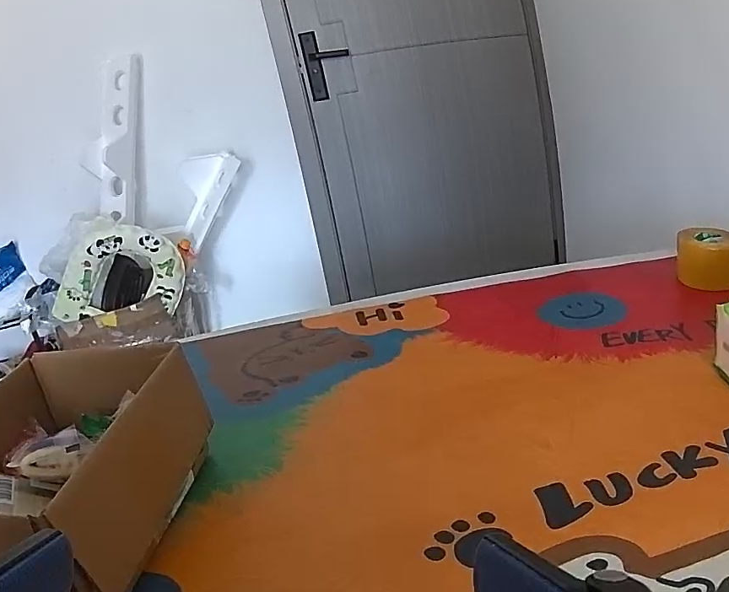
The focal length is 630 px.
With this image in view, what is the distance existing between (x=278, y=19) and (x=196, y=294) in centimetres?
93.8

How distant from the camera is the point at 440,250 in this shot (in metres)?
2.186

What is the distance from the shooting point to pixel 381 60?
194.3 centimetres

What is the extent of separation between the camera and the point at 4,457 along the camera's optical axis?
0.424 m

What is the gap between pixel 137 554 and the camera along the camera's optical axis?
340 millimetres

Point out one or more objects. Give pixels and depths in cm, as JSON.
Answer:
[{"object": "packets", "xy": [37, 467], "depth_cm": 35.9}]

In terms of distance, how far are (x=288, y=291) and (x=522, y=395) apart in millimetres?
1724

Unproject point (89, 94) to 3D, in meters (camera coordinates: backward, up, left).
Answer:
(-1.863, 0.693, 0.870)

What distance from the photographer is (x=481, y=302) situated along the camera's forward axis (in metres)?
0.681

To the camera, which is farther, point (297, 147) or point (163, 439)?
point (297, 147)

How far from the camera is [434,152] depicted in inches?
81.29

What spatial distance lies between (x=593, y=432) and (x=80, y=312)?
1.678 metres

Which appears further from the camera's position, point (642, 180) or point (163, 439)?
point (642, 180)

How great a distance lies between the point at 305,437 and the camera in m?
0.489

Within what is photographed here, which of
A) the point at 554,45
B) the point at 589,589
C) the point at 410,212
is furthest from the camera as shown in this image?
the point at 410,212

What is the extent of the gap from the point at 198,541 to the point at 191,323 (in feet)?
5.459

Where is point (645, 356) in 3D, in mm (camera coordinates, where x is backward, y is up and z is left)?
(-519, -45, -250)

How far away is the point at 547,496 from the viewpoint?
0.380 m
